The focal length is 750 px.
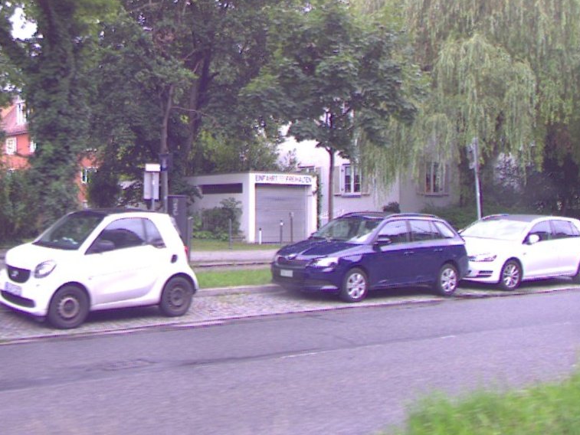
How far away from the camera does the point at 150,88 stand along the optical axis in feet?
95.1

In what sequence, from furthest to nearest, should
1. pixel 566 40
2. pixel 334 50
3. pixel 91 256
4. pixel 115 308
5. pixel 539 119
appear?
pixel 539 119, pixel 566 40, pixel 334 50, pixel 115 308, pixel 91 256

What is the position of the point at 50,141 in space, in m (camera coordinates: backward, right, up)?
(-12.58, -4.12, 1.27)

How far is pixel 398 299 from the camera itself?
13.1 metres

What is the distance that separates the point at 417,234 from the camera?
14.9 meters

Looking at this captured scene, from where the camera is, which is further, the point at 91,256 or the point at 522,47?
the point at 522,47

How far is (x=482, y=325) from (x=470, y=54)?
19606mm

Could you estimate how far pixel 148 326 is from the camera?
1076 centimetres

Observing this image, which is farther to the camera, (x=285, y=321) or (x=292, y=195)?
(x=292, y=195)

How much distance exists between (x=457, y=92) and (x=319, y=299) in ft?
59.6

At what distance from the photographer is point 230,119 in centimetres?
2791

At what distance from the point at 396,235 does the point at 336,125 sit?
11.9 ft

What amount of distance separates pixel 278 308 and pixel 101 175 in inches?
752

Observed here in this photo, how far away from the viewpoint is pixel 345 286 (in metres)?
13.6

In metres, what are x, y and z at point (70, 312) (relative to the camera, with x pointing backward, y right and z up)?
(-9.87, -2.95, -1.26)

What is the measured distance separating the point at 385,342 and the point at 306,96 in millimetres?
8661

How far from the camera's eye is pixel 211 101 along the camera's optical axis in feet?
93.5

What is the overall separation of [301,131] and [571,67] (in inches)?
700

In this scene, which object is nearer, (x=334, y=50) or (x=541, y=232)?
(x=334, y=50)

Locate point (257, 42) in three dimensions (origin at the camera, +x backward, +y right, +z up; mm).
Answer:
(-32509, -1438, 7199)

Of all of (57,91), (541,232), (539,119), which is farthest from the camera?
(539,119)

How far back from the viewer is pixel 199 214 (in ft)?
98.2

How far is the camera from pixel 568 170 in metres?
35.9
